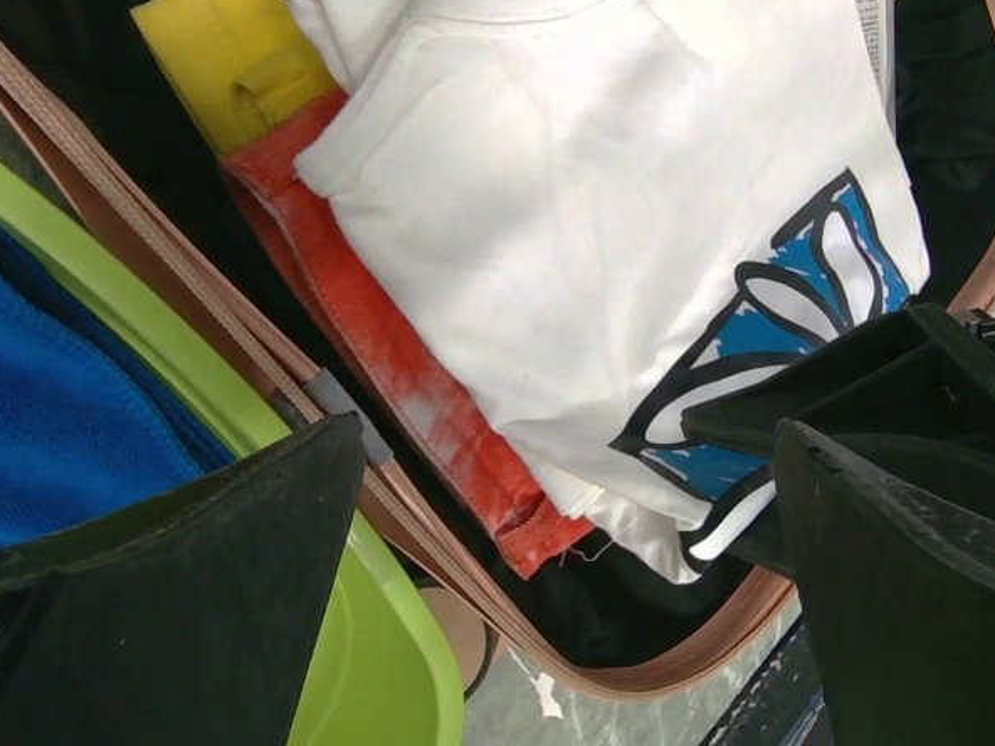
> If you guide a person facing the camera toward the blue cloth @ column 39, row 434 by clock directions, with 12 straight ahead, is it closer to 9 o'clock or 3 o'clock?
3 o'clock
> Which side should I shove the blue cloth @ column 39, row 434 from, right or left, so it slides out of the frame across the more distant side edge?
left
